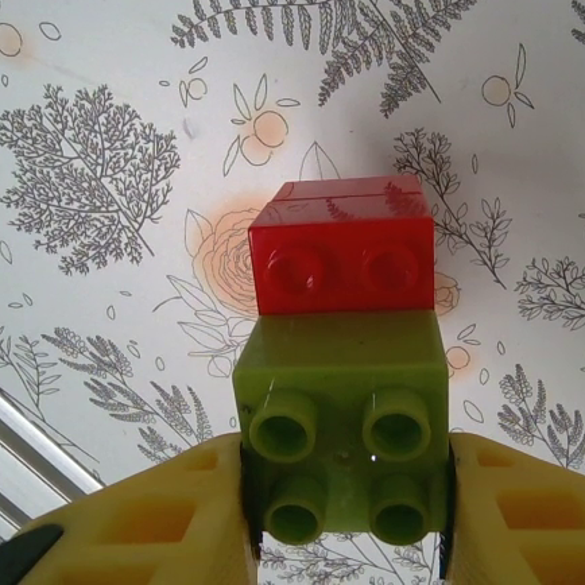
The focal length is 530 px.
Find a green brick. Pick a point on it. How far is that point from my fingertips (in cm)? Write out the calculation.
Where the fingertips would meet: pixel (347, 461), depth ≈ 9.3 cm
Green brick: pixel (341, 392), depth ≈ 7.9 cm
Ahead = object depth − fingertip depth = 7.9 − 9.3 = -1.4 cm
Right of the fingertips ≈ -0.1 cm
Down from the fingertips ≈ -1.6 cm
Straight-line distance = √(ahead² + right² + down²) = √((-1.4)² + (-0.1)² + (-1.6)²) = 2.1 cm
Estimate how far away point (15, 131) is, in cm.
16.3
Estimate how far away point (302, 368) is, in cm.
7.9
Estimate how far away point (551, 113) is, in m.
0.15
